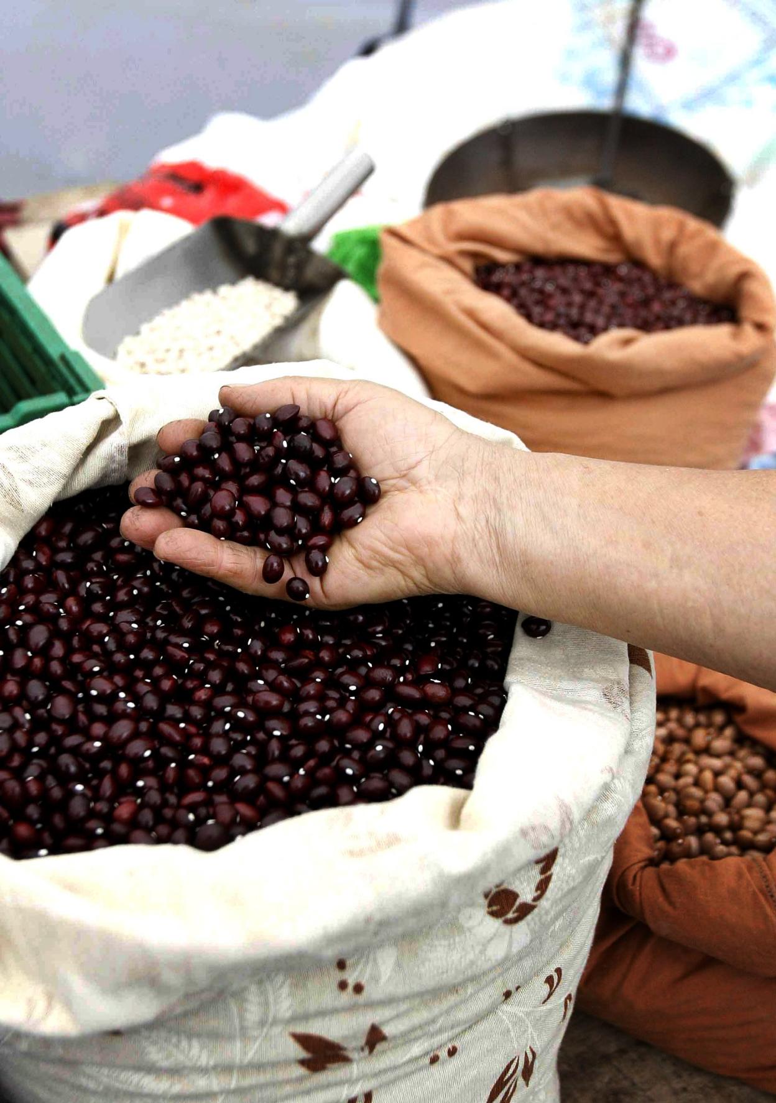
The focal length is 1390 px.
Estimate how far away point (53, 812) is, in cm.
72.3
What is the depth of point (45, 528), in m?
0.821
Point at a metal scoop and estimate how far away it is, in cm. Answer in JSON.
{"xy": [230, 263], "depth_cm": 111.4}
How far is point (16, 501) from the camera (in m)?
0.799
